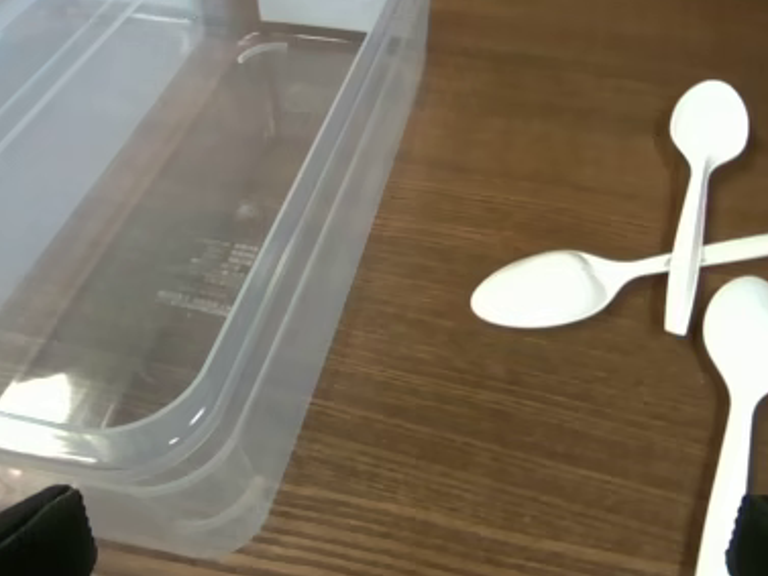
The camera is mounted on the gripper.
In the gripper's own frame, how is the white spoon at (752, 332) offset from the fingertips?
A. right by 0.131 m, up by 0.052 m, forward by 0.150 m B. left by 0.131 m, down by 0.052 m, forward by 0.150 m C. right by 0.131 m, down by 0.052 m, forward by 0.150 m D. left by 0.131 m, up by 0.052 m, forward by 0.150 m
C. right by 0.131 m, down by 0.052 m, forward by 0.150 m

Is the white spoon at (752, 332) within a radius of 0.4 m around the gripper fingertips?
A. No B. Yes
B. Yes

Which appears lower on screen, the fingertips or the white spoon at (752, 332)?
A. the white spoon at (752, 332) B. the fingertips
B. the fingertips

